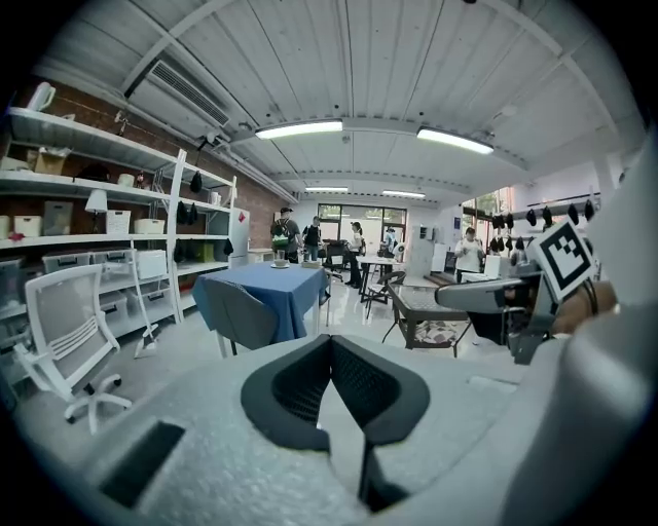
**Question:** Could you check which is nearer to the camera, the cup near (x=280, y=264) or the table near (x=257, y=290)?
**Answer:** the table

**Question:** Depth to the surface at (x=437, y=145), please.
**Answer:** 6.6 ft

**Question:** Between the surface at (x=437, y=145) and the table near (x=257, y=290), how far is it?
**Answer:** 11.1 ft

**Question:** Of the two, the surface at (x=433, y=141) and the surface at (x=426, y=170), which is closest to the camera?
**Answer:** the surface at (x=433, y=141)

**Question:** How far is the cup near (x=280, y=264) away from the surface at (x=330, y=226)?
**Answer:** 13.9 ft

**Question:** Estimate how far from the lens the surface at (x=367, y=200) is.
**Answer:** 16.5 ft

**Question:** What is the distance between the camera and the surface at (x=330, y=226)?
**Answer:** 17.3 ft

